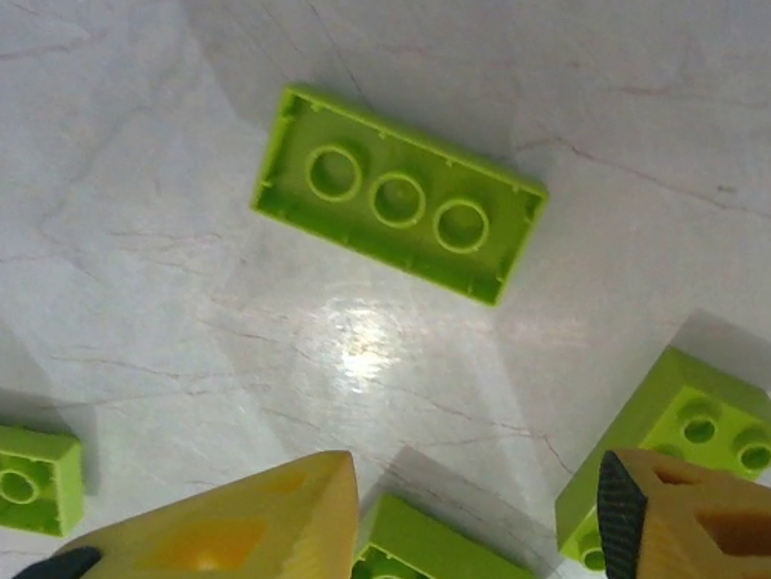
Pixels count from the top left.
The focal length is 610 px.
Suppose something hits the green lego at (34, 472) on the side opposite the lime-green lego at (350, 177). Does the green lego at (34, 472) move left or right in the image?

right

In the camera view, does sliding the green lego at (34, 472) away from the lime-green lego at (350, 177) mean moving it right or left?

left

